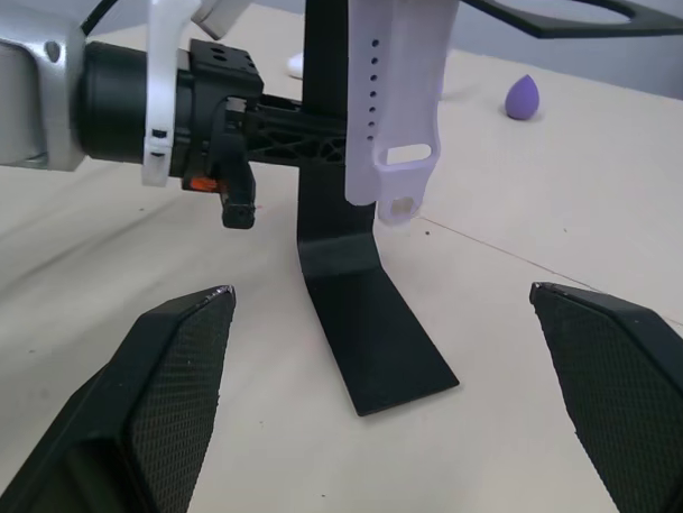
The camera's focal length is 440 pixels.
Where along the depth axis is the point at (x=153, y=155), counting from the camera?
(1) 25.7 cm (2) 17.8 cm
(2)

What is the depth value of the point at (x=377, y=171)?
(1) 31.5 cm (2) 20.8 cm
(2)

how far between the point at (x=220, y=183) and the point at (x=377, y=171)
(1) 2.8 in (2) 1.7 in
(1)

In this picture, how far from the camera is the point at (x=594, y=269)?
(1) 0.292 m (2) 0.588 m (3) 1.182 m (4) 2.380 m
(1)

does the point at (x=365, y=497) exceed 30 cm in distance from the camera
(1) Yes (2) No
(2)

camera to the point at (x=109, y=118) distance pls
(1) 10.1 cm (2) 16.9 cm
(2)

